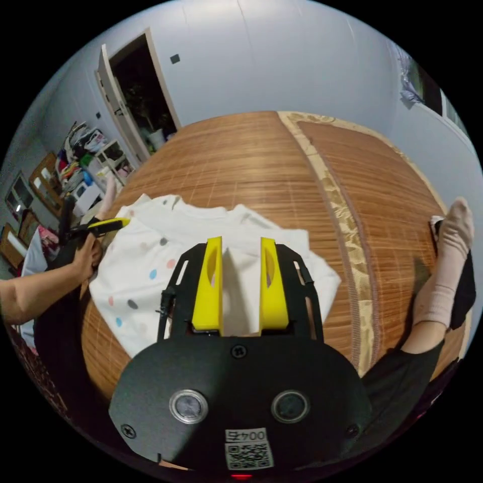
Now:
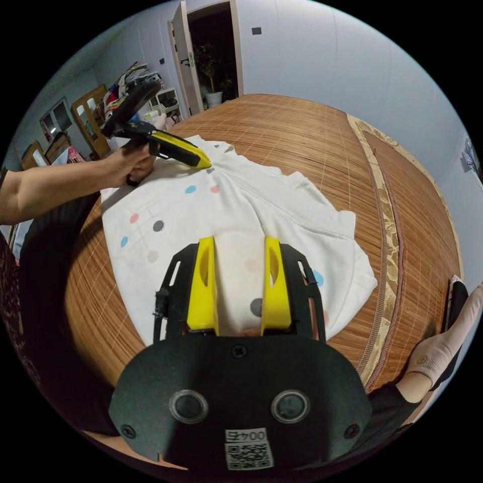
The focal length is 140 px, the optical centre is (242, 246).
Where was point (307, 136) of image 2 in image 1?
[243, 155]
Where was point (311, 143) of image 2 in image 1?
[248, 162]
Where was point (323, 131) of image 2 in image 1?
[257, 143]
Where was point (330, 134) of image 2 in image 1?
[265, 143]
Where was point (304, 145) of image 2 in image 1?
[242, 167]
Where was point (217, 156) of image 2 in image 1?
[168, 213]
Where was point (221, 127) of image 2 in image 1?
[165, 175]
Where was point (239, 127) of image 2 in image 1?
[181, 170]
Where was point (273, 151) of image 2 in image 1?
[215, 187]
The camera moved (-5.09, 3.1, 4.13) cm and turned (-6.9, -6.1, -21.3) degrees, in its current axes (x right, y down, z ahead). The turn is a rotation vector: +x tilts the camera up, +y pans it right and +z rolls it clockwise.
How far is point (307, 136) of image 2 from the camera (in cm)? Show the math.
Match in image 1: (243, 155)
Lens distortion: too large to triangulate
Estimated depth ≈ 39.3 cm
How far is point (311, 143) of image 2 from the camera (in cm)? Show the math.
Match in image 1: (248, 162)
Lens distortion: too large to triangulate
Estimated depth ≈ 36.7 cm
